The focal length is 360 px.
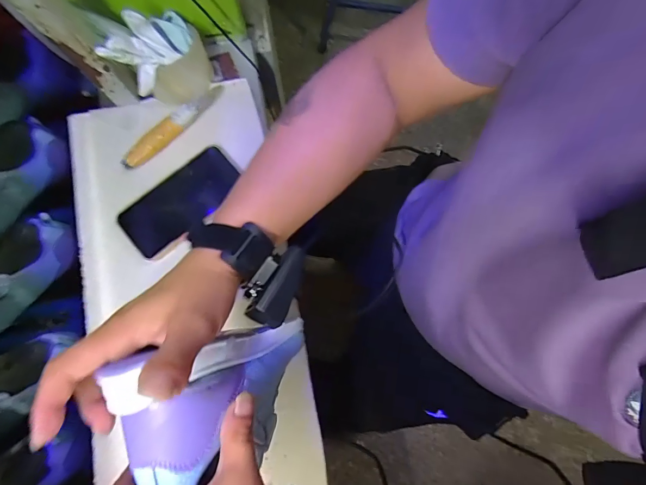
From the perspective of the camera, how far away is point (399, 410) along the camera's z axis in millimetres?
617

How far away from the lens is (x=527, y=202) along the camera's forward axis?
0.254m

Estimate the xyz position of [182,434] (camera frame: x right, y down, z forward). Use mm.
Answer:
(-91, 124, 235)

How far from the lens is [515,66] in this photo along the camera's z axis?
236 millimetres

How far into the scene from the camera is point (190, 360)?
0.673ft

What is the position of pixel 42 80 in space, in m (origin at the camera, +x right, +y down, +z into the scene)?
(-0.428, -0.246, 0.553)

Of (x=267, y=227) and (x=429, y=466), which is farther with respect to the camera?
(x=429, y=466)

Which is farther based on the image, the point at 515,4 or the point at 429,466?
the point at 429,466

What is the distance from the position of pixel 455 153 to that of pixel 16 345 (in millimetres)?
802

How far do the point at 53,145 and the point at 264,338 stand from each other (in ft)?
1.502

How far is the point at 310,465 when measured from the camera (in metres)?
0.441

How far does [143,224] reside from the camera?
0.471 metres

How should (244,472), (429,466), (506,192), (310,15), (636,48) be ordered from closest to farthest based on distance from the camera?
(636,48) < (244,472) < (506,192) < (429,466) < (310,15)

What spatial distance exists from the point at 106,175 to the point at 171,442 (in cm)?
37.8

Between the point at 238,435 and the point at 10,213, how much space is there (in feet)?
1.772

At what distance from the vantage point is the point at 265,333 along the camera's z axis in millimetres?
321

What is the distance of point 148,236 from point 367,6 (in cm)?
139.8

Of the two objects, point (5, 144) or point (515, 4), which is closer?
point (515, 4)

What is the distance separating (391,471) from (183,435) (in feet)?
3.672

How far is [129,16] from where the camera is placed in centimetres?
41.2

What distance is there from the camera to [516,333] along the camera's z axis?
0.290 metres

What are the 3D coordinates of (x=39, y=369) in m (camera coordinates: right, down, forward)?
(-0.363, 0.163, 0.465)

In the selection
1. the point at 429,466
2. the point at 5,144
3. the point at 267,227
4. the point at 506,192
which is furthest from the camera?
the point at 429,466
